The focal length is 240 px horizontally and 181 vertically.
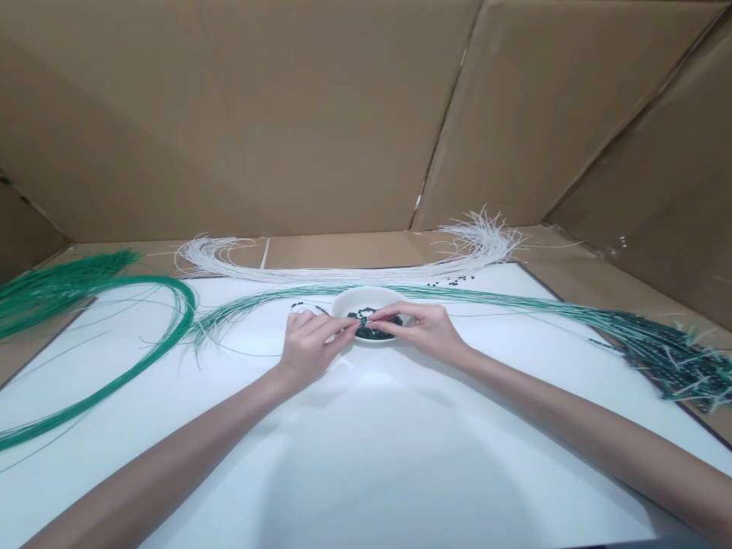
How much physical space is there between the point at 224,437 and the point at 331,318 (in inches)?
6.65

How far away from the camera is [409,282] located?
45.4 cm

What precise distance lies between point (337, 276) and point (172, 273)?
317mm

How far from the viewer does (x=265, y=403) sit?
0.23 meters

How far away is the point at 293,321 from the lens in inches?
10.91

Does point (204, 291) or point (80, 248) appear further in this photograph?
point (80, 248)

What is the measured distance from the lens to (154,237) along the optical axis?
3.685 feet

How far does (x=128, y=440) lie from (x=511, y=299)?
540mm

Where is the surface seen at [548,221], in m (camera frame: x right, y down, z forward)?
(0.457, -0.180, 0.682)

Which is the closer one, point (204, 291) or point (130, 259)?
point (204, 291)

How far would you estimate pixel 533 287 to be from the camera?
0.47 m

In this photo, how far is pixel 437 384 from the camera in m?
0.30

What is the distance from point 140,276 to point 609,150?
3.125 feet

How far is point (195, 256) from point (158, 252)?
0.344 feet

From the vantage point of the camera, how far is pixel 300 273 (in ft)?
1.41

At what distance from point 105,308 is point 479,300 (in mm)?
611

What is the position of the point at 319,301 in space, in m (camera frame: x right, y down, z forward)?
(-0.077, 0.058, 0.384)

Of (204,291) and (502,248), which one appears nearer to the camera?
(204,291)

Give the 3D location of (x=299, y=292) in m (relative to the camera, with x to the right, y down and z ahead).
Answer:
(-0.117, 0.042, 0.408)

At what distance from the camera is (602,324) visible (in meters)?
0.39

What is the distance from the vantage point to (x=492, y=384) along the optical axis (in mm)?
258
